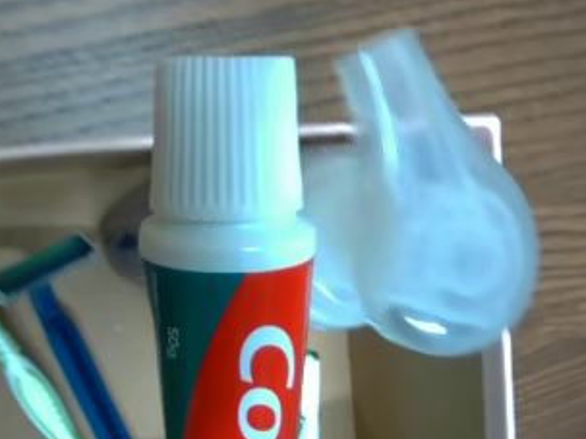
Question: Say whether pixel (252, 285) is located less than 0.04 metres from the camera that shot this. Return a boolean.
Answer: False

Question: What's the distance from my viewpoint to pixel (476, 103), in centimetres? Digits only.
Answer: 31.6

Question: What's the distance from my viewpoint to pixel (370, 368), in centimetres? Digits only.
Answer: 27.4

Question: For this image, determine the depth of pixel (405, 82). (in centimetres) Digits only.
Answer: 10.1

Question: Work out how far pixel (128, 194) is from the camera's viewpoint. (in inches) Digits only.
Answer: 9.8

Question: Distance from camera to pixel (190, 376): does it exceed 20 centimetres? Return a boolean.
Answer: False

